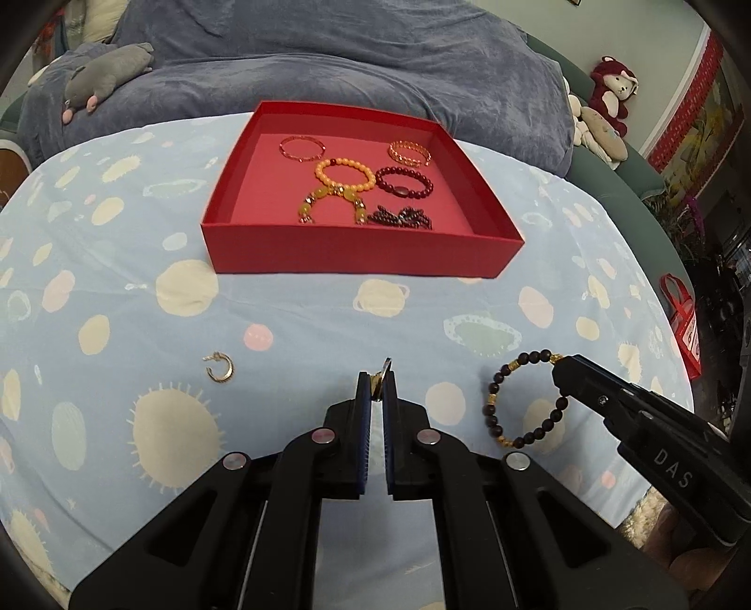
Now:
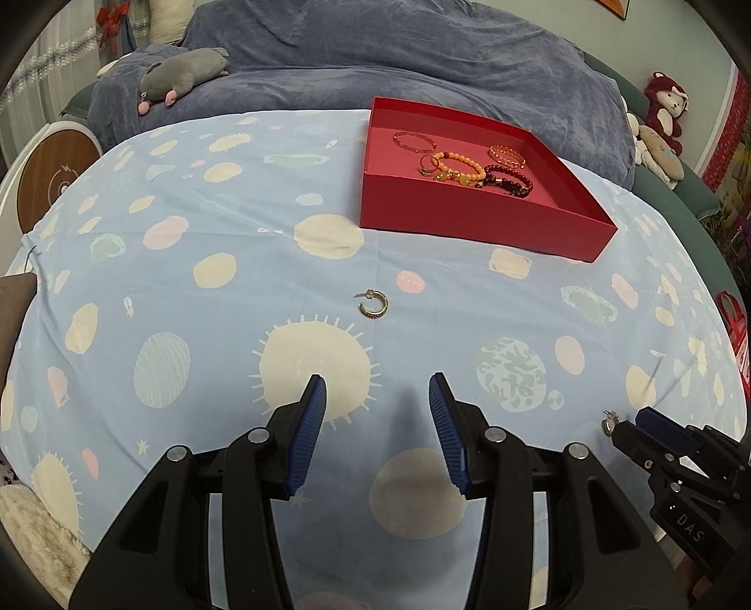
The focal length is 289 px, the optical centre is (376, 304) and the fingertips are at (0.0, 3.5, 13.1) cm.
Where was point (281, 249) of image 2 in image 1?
[142, 308]
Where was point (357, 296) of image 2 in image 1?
[205, 360]
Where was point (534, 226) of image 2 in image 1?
[414, 252]
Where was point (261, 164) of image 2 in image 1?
[141, 198]
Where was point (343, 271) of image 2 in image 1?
[195, 330]
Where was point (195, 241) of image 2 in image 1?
[79, 301]
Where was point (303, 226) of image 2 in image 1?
[163, 278]
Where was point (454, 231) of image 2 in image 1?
[318, 266]
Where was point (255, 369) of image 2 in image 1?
[130, 436]
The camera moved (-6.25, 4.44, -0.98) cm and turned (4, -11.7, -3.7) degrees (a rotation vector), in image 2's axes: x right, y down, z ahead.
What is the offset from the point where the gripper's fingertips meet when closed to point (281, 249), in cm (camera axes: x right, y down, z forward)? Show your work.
Match in image 1: (142, 308)
Lens distortion: noticeable, but triangulation still works here
Corrected for the turn = (142, 308) rotated by (-4, 11.7, 3.7) degrees = (226, 315)
Disparity in y = 315 - 249 = 66 px
Pixels from centre = 315 - 304 = 11 px
Depth = (focal length * move down - pixels from centre * move ahead) / disparity = (289 * 4.44 - 11 * (-0.98)) / 66 = (1283.16 - (-10.78)) / 66 = 1293.94 / 66 = 19.6 cm
Right of the camera ≈ -6.7 cm
Down from the camera ≈ -3.9 cm
From the fingertips = (right, down, depth) - fingertips = (-6.7, -3.9, 19.6) - (0.0, 3.5, 13.1) = (-6.7, -7.4, 6.5) cm
Between the fingers? no
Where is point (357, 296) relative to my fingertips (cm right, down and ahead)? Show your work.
Match in image 1: (205, 360)
Lens distortion: too large to triangulate
Depth by eye ≈ 18.0 cm
Right of the camera = (x - centre x) * depth / focal length = (357 - 376) * 18.0 / 289 = -1.2 cm
Down from the camera = (y - centre y) * depth / focal length = (296 - 304) * 18.0 / 289 = -0.5 cm
From the fingertips = (right, down, depth) - fingertips = (-1.2, -0.5, 18.0) - (0.0, 3.5, 13.1) = (-1.2, -4.0, 4.9) cm
Between the fingers? no
